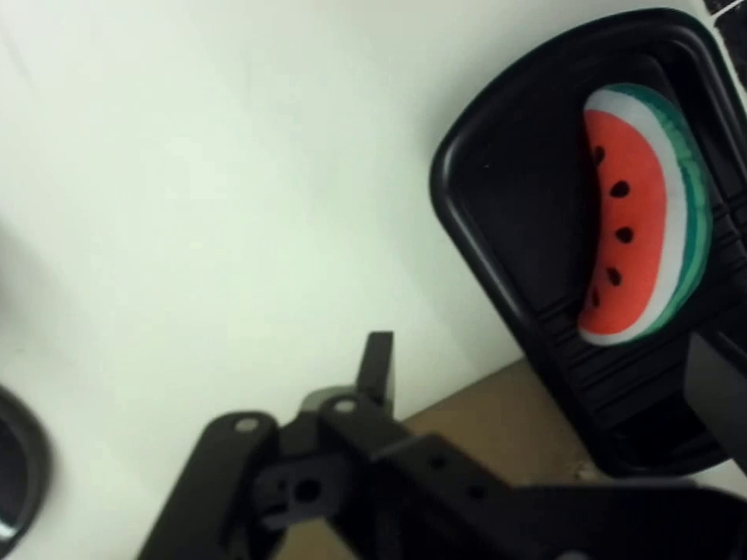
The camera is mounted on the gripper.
Q1. How far does the watermelon seen at (644, 225) extend at its longest in cm?
A1. 12.5 centimeters

Q2. need distance the watermelon seen at (644, 225) to the black tray seen at (528, 194)
(in cm)
A2. 6.1 centimeters

Q3. What's the distance from my viewpoint to the watermelon seen at (644, 225) in cm?
A3. 27.6 centimeters

